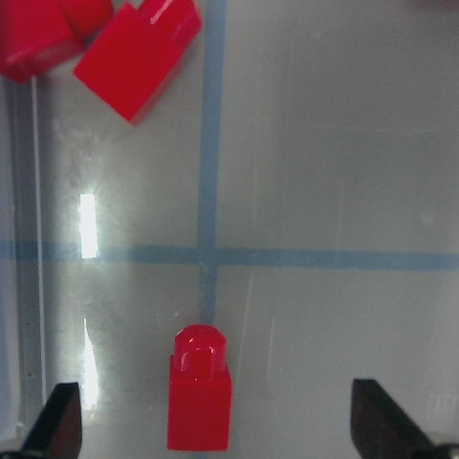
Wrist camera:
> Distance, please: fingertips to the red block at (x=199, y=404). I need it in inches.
3.8
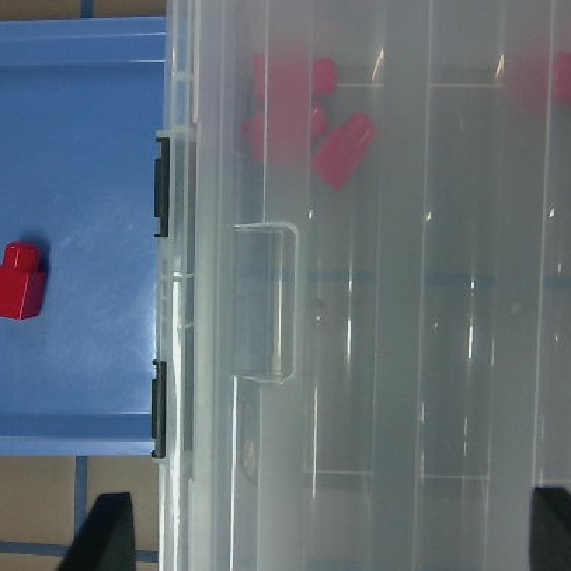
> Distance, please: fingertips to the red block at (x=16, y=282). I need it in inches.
15.6
